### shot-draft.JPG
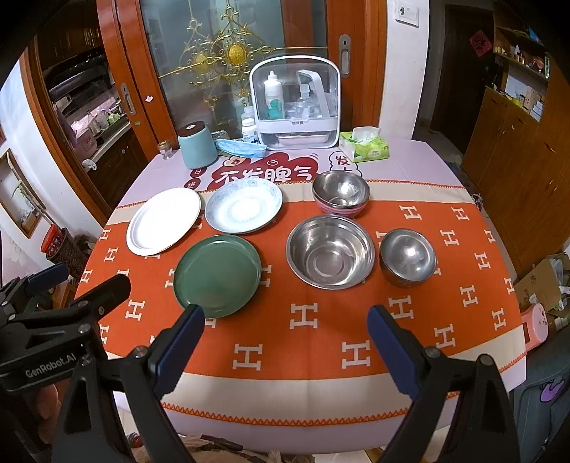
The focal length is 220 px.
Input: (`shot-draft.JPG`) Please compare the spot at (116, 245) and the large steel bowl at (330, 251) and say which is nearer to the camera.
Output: The large steel bowl at (330, 251).
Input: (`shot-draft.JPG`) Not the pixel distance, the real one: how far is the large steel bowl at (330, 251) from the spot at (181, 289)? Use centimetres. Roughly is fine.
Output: Approximately 30cm.
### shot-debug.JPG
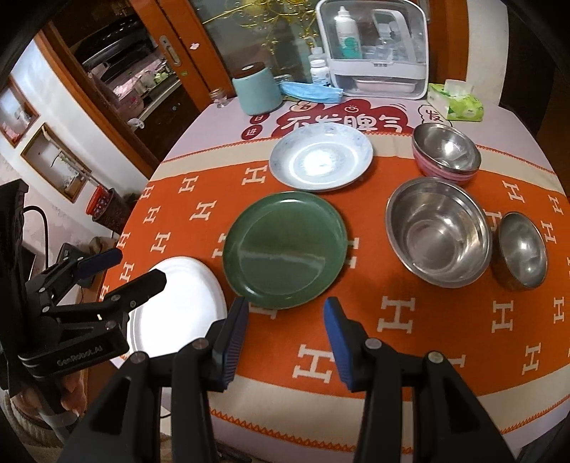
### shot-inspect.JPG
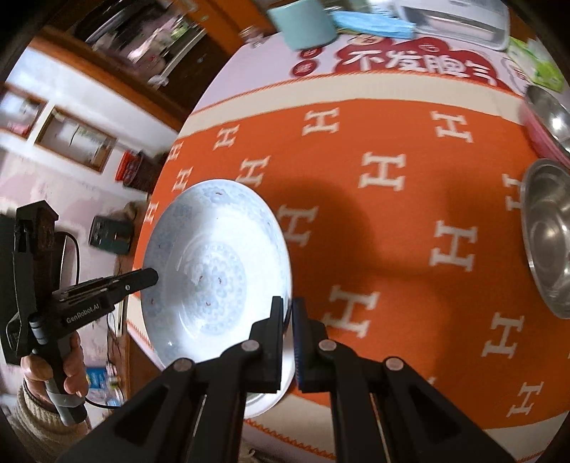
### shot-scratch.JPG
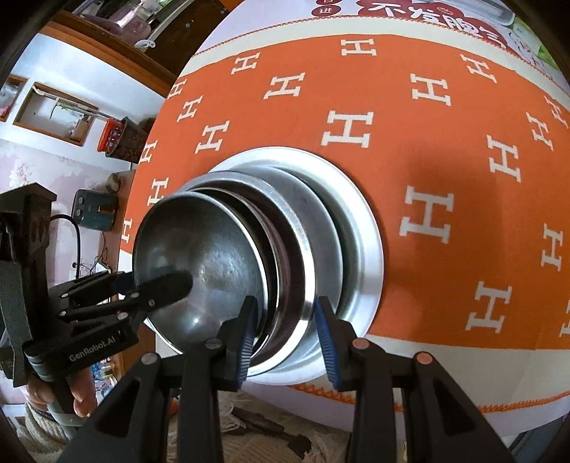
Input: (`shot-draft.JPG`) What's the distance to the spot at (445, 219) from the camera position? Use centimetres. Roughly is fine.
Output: Approximately 44cm.
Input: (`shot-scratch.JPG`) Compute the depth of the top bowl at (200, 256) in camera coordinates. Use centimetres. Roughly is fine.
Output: Approximately 15cm.
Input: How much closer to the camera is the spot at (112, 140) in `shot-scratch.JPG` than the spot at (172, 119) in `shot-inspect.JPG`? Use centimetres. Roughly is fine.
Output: 18cm.
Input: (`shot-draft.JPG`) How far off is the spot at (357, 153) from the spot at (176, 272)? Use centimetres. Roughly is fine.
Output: Approximately 56cm.
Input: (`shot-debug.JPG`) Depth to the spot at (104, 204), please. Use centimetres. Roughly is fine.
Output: Approximately 99cm.
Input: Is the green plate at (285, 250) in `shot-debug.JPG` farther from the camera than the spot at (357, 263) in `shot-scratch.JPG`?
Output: Yes.
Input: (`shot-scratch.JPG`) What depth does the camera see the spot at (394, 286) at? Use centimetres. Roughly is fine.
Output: Approximately 16cm.
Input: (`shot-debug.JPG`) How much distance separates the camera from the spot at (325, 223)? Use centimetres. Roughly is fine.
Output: Approximately 30cm.
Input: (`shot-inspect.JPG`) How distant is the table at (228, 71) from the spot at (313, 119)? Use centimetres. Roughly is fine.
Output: Approximately 39cm.
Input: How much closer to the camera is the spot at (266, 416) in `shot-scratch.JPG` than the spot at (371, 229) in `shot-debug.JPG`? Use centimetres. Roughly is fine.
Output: 10cm.
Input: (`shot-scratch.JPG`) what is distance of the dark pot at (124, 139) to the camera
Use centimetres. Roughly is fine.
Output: Approximately 84cm.
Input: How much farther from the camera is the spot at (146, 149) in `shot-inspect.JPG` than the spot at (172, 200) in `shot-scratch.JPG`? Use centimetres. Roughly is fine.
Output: 111cm.
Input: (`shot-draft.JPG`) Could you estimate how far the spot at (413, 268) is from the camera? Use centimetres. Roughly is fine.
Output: Approximately 34cm.
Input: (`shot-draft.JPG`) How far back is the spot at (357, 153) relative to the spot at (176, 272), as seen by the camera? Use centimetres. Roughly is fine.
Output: Approximately 17cm.
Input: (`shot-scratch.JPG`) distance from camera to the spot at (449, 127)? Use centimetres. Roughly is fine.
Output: Approximately 14cm.
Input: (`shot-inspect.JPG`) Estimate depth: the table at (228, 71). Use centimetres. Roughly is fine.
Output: Approximately 44cm.
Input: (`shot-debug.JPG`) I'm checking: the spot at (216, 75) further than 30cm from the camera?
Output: Yes.
